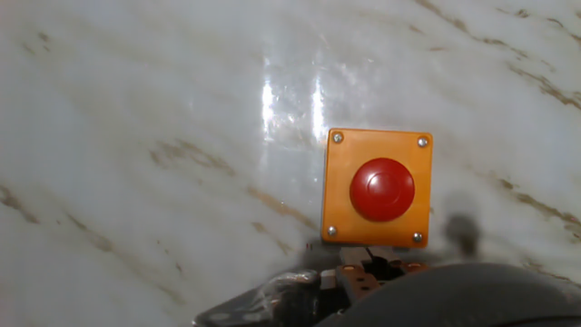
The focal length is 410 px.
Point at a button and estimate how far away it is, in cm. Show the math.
Location: (383, 189)
Endpoints: (349, 189), (414, 189)
Span in pixels = 414 - 349 = 65 px
True span ≈ 4.1 cm
Depth = focal length · true span / span in pixels = 410 · 4.1 / 65 = 25.9 cm
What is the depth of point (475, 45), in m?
0.347
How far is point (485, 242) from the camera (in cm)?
34.4
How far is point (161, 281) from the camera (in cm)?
35.4
